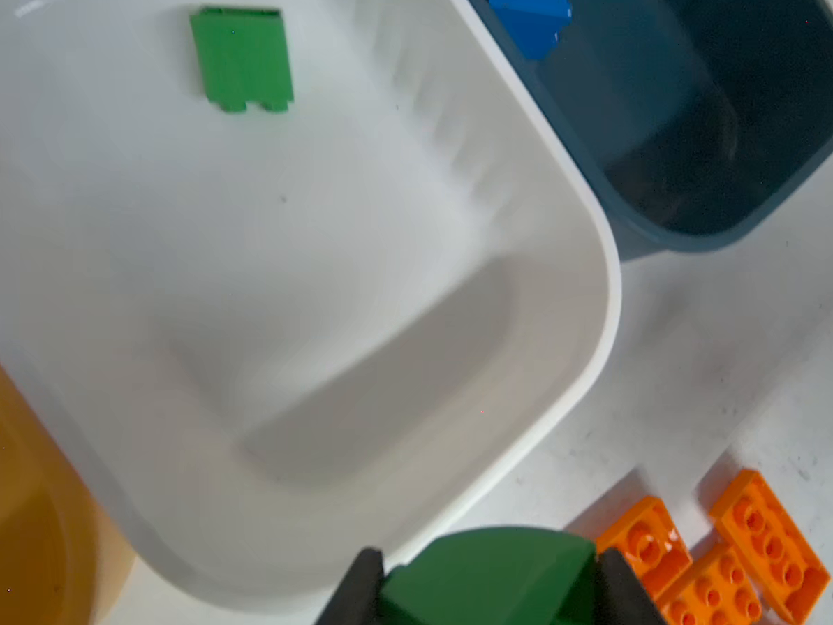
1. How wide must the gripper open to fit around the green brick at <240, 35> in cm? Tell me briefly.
It's about 3.2 cm across.
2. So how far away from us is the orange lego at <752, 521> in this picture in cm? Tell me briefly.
Around 23.4 cm.
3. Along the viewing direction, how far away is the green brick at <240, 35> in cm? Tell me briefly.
The camera is 17.5 cm from the green brick at <240, 35>.
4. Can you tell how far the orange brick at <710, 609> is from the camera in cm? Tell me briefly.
Approximately 21.6 cm.
